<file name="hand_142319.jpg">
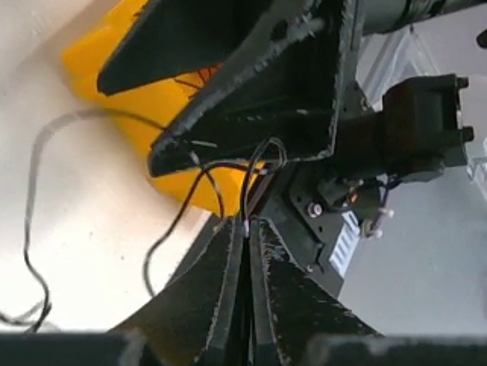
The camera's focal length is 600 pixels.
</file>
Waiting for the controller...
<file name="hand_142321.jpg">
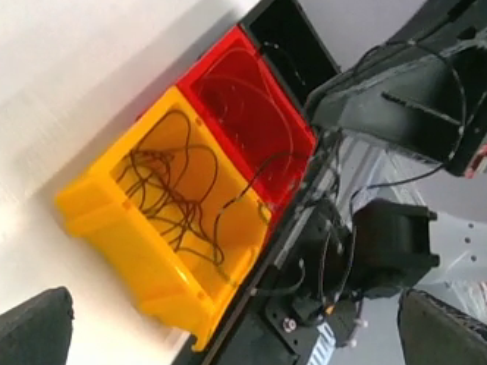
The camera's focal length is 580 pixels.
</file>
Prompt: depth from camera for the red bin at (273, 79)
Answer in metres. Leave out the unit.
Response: 0.569

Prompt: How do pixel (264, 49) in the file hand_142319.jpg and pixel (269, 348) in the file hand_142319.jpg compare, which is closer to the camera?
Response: pixel (269, 348) in the file hand_142319.jpg

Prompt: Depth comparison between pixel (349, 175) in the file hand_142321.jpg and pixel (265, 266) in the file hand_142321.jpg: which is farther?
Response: pixel (349, 175) in the file hand_142321.jpg

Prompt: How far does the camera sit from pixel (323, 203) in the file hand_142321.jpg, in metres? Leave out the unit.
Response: 0.692

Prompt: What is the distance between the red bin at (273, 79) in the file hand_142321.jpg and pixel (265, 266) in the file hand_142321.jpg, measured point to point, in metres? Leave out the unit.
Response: 0.190

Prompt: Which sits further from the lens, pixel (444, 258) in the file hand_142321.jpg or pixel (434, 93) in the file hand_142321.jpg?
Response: pixel (444, 258) in the file hand_142321.jpg

